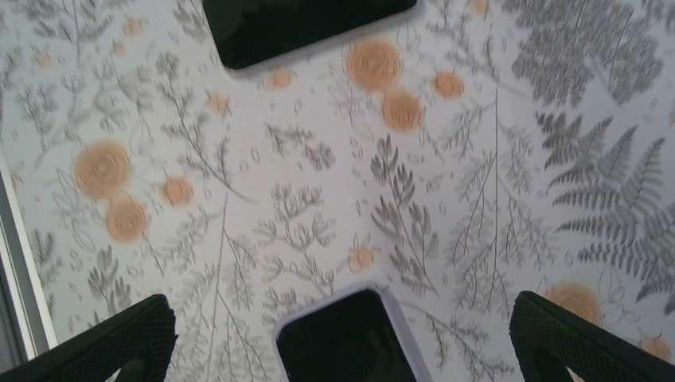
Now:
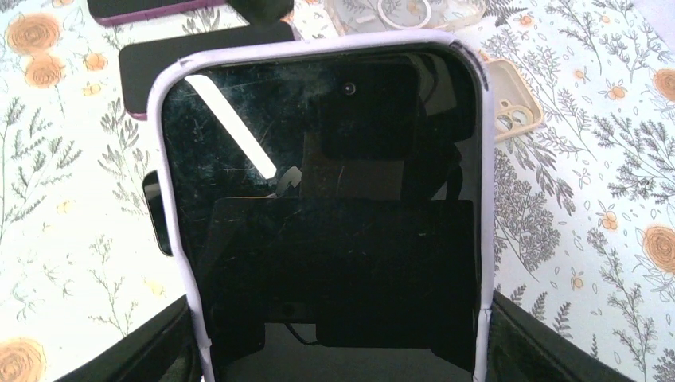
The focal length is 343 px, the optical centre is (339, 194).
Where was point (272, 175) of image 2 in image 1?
out of view
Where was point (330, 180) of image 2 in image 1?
moved
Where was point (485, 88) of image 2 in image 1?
moved
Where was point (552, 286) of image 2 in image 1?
[645, 120]
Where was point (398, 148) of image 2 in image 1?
moved
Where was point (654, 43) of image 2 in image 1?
out of view
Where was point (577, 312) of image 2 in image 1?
[672, 148]
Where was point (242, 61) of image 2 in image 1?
moved
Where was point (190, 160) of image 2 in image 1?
moved
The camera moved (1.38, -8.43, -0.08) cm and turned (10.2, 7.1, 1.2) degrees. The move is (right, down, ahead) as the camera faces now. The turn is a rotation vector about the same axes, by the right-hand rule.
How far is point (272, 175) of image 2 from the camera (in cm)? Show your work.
Match in image 1: out of view, so can't triangulate
Depth by eye ≈ 7.5 cm
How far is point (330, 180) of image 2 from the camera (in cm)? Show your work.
Match in image 1: it moved, so can't triangulate
Depth by eye ≈ 7.5 cm
